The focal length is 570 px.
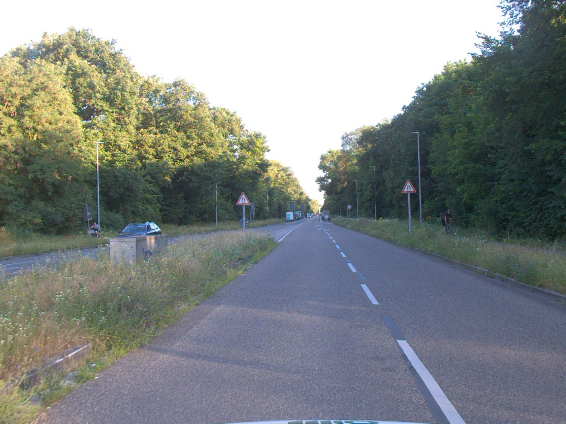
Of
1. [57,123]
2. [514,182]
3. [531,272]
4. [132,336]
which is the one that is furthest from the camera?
[57,123]

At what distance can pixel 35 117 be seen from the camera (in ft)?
155

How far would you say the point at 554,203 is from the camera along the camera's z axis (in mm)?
23610

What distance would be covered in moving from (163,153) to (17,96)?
24.2 m

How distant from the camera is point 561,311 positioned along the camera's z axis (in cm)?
921

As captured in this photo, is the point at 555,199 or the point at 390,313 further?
the point at 555,199

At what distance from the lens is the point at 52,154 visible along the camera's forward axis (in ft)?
153

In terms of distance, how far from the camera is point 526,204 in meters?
26.6

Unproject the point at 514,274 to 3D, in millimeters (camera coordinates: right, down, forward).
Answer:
(5641, 1460, 13725)

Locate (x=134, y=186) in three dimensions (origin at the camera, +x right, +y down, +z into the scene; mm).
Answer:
(-15431, -2536, 60135)

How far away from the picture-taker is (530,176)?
2701 centimetres

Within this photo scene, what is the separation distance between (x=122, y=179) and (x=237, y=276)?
156ft

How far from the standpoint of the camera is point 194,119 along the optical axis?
7843 centimetres

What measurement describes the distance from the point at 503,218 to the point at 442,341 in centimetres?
2402

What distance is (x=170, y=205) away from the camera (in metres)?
77.2

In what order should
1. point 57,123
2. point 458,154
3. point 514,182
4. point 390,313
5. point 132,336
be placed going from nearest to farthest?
1. point 132,336
2. point 390,313
3. point 514,182
4. point 458,154
5. point 57,123

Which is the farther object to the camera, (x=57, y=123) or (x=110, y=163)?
(x=110, y=163)

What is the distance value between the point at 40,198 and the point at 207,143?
28.9 m

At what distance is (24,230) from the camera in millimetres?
43950

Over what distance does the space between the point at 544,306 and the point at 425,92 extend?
48513 millimetres

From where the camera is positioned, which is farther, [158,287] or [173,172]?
[173,172]

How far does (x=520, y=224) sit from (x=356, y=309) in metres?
21.6

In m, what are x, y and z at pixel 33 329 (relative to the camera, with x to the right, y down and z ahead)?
(-2.31, 1.04, 5.38)
